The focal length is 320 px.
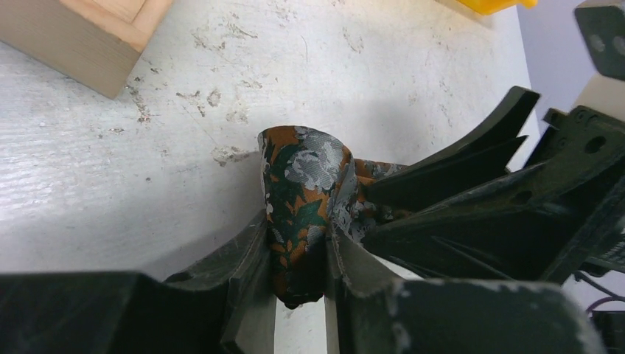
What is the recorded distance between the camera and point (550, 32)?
58.9 centimetres

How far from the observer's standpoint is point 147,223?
0.147m

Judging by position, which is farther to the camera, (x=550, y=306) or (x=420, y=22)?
(x=420, y=22)

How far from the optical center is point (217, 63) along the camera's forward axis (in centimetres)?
17.9

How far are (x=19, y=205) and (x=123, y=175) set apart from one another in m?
0.037

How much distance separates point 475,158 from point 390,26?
0.165 m

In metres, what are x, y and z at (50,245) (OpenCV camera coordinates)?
(-0.102, 0.026, 0.124)

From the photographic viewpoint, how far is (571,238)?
5.34 inches

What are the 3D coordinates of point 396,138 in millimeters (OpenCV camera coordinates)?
(76, -38, 286)

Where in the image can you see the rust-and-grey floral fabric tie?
(304, 199)

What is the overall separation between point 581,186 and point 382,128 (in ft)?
0.516

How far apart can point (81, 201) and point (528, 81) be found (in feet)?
2.303

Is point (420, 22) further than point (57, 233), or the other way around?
point (420, 22)

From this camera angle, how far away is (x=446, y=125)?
13.79 inches

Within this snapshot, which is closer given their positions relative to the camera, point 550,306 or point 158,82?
point 550,306

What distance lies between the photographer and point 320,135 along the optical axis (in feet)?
0.432

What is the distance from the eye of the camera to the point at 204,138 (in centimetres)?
17.0

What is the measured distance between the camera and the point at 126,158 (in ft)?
0.474
